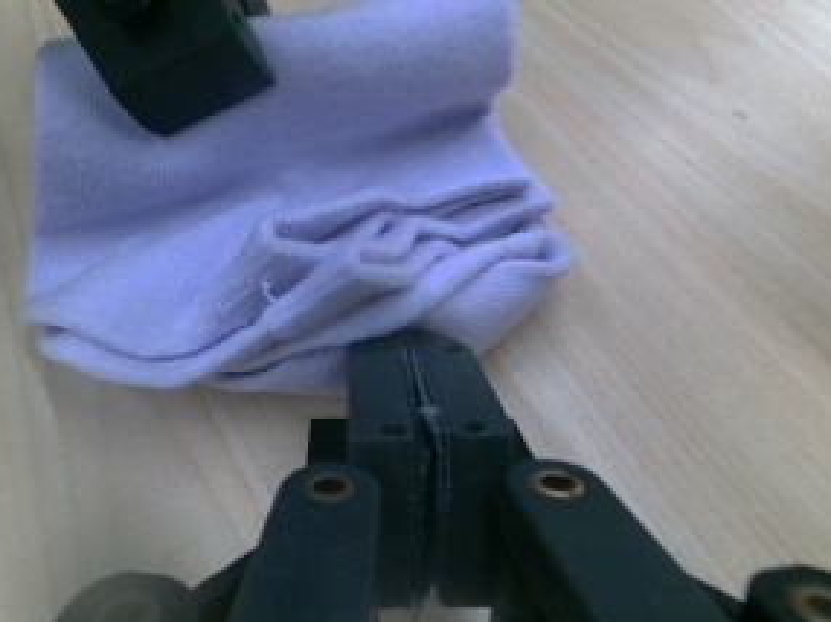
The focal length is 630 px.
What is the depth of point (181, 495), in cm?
10.8
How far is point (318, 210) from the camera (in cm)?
9.5
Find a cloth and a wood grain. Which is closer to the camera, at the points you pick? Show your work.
Cloth: at (251, 239), depth ~ 9.3 cm
Wood grain: at (730, 367), depth ~ 12.0 cm
Compare the depths: 9.3 < 12.0
Closer: cloth
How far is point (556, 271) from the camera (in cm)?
10.4
